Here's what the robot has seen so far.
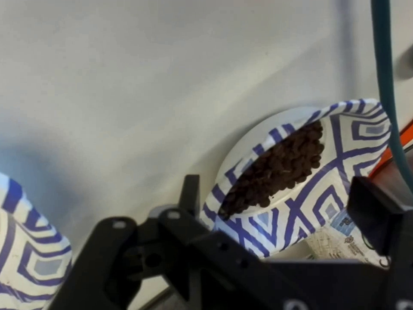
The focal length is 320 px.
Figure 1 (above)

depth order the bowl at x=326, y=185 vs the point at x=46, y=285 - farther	The bowl at x=326, y=185.
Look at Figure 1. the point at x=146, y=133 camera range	17.0cm.
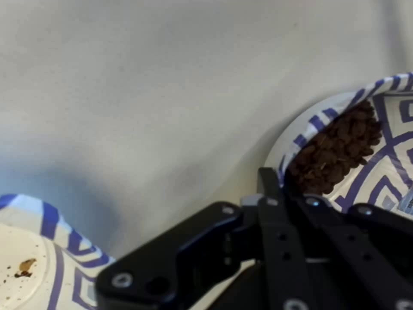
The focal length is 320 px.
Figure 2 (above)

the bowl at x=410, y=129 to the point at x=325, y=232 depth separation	10.4cm.
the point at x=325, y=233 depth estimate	10.0cm.
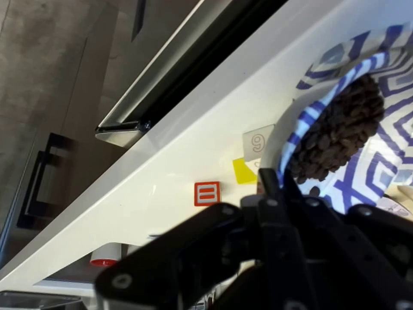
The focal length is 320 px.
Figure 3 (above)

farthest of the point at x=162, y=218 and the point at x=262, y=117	The point at x=162, y=218.
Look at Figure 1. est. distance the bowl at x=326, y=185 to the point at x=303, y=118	12.0cm.
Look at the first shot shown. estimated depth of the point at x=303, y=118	15.9cm.
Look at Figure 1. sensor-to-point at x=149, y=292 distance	28.7cm.
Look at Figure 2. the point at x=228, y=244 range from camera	12.0cm.
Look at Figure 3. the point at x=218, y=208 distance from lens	11.9cm.
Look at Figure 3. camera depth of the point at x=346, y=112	19.5cm.
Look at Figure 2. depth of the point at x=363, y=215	11.5cm.
